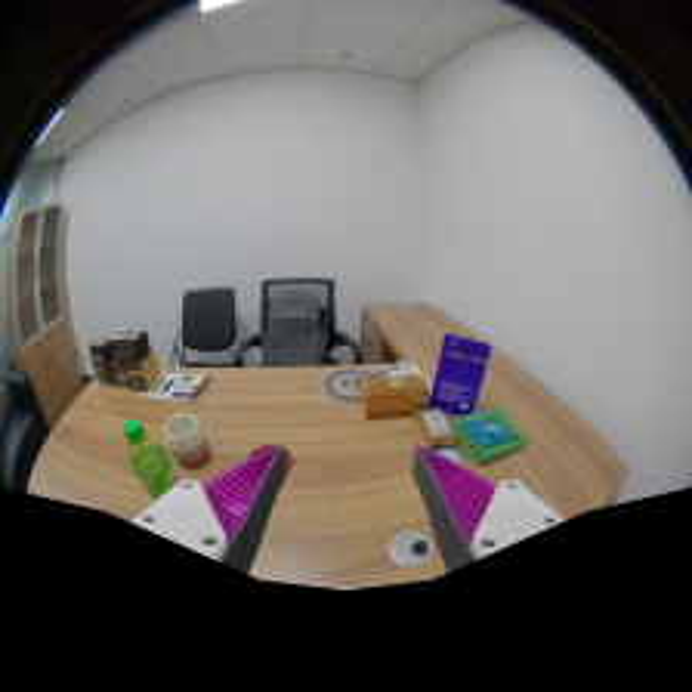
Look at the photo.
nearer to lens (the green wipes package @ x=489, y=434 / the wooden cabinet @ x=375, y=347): The green wipes package
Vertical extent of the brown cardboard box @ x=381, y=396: 7.8 cm
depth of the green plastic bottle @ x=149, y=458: 24.3 cm
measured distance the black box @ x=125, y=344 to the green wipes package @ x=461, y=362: 89.3 cm
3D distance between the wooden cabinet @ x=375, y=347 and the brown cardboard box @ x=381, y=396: 71.4 cm
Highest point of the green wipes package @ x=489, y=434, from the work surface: 3.8 cm
